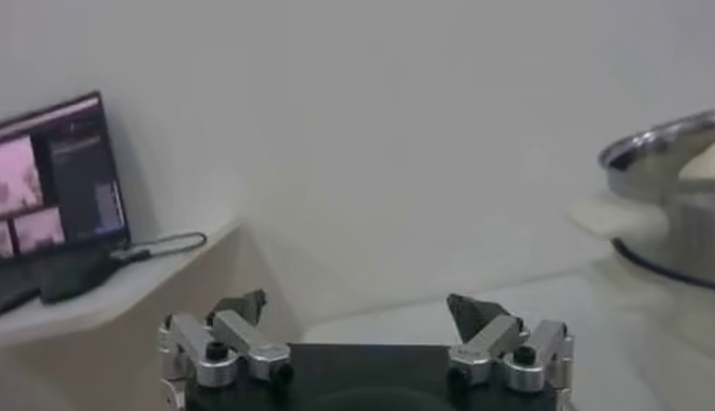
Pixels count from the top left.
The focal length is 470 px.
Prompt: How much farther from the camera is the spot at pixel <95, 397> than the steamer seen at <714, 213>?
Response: approx. 61.2 cm

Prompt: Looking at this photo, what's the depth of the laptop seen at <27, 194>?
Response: approx. 78.0 cm

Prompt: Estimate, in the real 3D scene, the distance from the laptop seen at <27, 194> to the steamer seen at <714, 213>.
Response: approx. 92.9 cm

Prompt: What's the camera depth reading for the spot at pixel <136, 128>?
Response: approx. 77.1 cm

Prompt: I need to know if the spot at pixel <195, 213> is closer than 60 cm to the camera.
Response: nope

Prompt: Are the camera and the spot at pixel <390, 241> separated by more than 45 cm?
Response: yep

